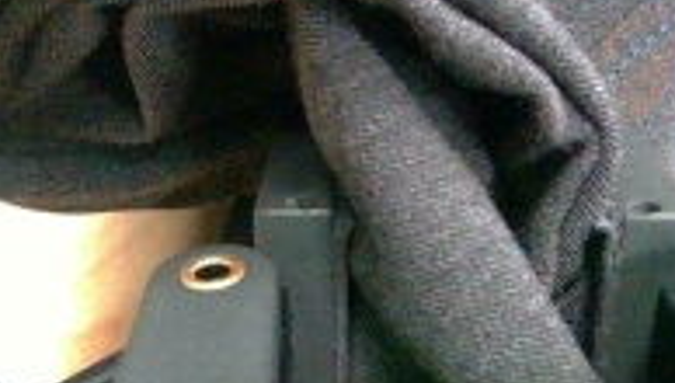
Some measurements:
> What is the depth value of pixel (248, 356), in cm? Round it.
6 centimetres
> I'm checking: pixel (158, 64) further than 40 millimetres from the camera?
yes
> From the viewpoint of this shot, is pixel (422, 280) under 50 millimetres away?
no
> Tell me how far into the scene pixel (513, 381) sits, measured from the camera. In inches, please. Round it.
3 inches
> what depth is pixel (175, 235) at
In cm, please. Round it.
15 centimetres
